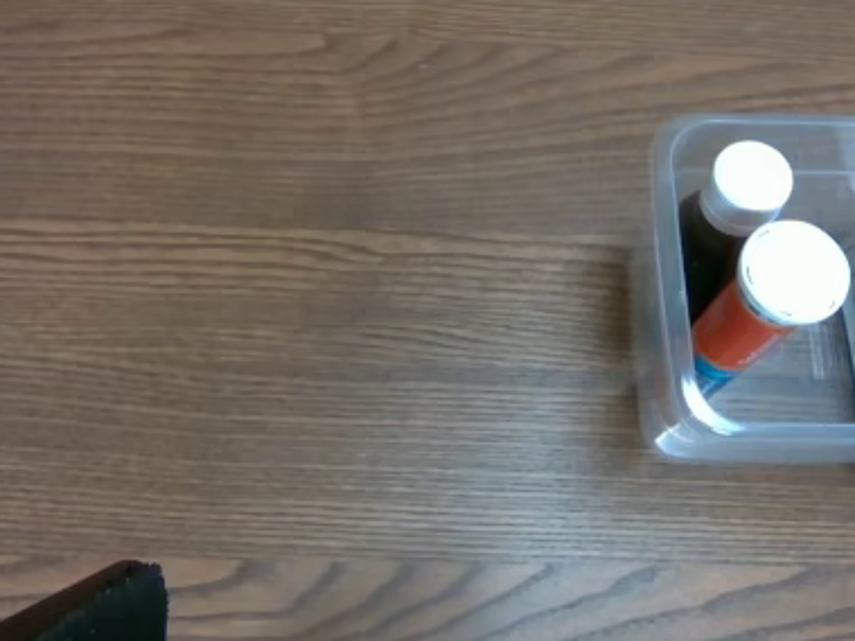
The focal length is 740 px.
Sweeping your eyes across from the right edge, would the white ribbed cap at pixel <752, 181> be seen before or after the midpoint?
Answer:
before
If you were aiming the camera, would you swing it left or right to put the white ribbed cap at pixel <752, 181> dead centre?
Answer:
right
